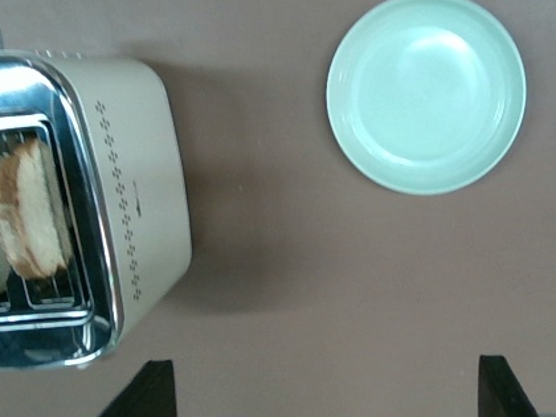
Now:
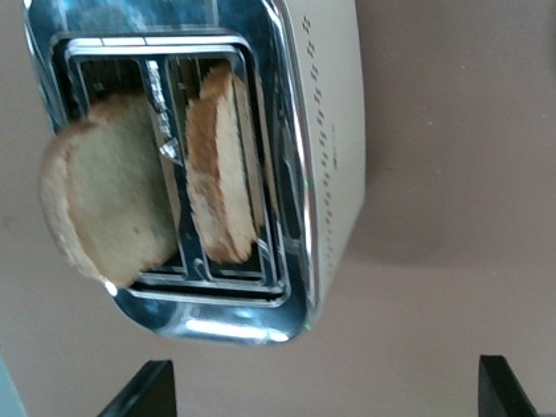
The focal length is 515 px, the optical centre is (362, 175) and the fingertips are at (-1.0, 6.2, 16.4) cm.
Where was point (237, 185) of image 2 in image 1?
[43, 220]
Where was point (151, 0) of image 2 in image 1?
out of view
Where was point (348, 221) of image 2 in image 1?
[170, 269]
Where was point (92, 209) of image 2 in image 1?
out of view
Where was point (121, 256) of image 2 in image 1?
out of view
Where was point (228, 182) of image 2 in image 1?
[32, 213]
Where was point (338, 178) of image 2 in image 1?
[144, 223]
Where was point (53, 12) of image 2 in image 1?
out of view
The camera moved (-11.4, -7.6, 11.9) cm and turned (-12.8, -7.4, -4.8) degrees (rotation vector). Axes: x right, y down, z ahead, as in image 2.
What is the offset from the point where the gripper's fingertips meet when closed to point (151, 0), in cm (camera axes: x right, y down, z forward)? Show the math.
In image 1: out of view, so can't triangulate
Depth by eye ≈ 25.1 cm
Right of the camera = (x - centre x) × depth / focal length = (151 - 362) × 25.1 / 515 = -10.3 cm
Down from the camera = (y - centre y) × depth / focal length = (0 - 175) × 25.1 / 515 = -8.5 cm
From the fingertips = (right, down, depth) - fingertips = (-10.3, -8.5, 25.1) - (-1.0, 6.2, 16.4) = (-9.3, -14.7, 8.7) cm
Between the fingers? no
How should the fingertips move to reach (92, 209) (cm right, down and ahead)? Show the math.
In image 1: out of view, so can't triangulate
Depth by eye ≈ 27.0 cm
Right of the camera = (x - centre x) × depth / focal length = (92 - 362) × 27.0 / 515 = -14.2 cm
Down from the camera = (y - centre y) × depth / focal length = (209 - 175) × 27.0 / 515 = 1.8 cm
From the fingertips = (right, down, depth) - fingertips = (-14.2, 1.8, 27.0) - (-1.0, 6.2, 16.4) = (-13.2, -4.4, 10.6) cm
Between the fingers? no
